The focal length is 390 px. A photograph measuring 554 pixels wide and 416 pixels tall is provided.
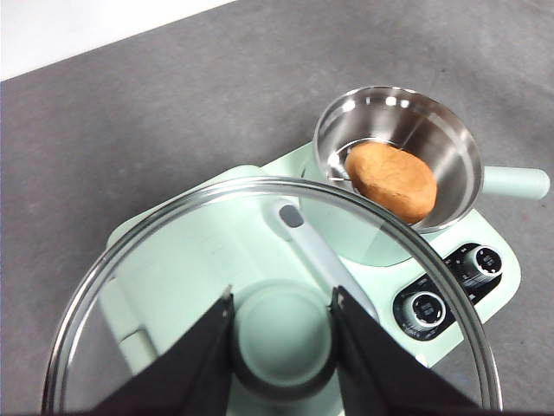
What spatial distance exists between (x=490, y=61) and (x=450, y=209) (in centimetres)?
41.3

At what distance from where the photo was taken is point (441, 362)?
1.355ft

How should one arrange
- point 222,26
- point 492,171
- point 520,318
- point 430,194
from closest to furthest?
point 430,194 < point 492,171 < point 520,318 < point 222,26

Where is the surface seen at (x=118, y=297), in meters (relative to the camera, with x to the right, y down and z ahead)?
(-0.138, 0.074, 0.329)

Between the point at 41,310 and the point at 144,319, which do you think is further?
the point at 41,310

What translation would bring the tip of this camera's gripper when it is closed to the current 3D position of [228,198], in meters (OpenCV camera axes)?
(-0.024, -0.034, 0.044)

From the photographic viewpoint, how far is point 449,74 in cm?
61.7

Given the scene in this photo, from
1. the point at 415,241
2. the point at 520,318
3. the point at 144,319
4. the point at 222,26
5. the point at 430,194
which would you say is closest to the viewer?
the point at 415,241

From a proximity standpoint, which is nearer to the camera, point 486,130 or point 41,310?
point 41,310

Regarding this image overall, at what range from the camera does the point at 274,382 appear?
0.092 meters

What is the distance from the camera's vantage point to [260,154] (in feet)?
1.666

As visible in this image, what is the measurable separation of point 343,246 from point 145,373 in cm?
30.9

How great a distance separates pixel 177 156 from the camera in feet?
1.613

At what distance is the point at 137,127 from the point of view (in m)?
0.505

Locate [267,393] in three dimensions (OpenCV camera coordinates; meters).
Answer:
(-0.004, 0.043, 0.092)

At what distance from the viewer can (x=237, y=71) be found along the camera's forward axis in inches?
22.45

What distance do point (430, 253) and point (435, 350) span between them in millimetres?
251

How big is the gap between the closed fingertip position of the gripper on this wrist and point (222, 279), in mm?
225

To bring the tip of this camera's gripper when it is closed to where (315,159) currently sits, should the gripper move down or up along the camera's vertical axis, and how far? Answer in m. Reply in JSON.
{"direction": "up", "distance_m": 0.072}

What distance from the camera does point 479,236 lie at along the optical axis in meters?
0.425

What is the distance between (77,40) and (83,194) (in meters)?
0.229

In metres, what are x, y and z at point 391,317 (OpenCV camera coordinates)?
(0.102, 0.103, 0.372)

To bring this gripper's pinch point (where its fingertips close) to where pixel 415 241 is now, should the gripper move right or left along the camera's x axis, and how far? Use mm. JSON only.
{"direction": "right", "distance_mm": 52}

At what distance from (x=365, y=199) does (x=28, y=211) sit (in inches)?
16.36

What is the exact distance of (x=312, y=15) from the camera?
647 millimetres

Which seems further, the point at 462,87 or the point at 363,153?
the point at 462,87

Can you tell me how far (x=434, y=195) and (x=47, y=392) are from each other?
1.038 feet
